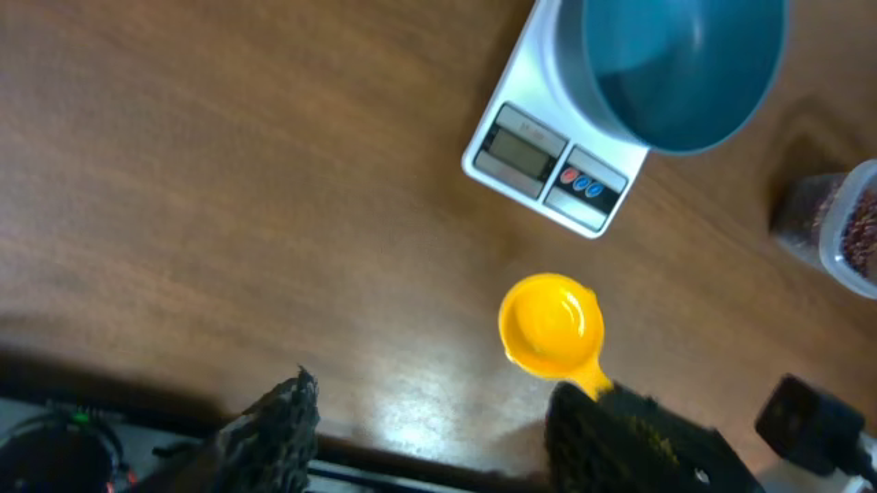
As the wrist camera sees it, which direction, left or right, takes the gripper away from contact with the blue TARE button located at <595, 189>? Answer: left
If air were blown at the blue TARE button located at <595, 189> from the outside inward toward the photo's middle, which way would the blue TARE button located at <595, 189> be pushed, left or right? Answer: left
